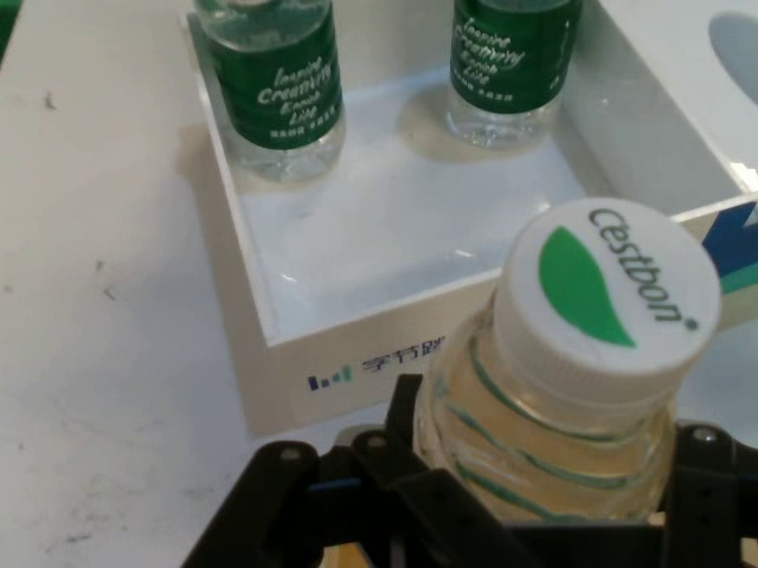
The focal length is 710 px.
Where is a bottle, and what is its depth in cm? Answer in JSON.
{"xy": [272, 47], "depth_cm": 31.3}
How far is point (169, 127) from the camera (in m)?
0.43
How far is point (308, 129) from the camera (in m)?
0.36
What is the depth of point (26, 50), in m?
0.48
